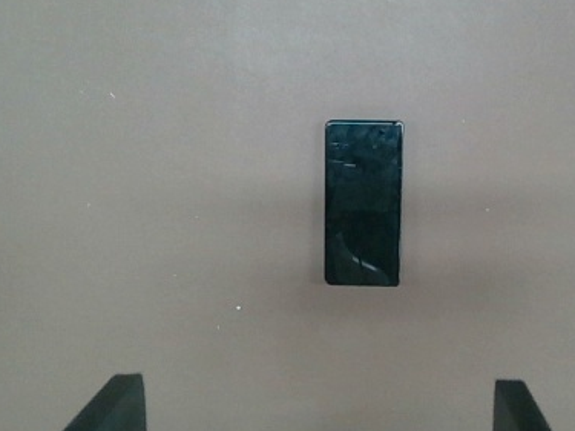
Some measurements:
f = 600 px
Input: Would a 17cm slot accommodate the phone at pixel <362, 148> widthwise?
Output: Yes
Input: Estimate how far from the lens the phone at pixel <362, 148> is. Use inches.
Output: 21.6in
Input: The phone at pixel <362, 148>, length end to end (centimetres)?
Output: 15.4cm
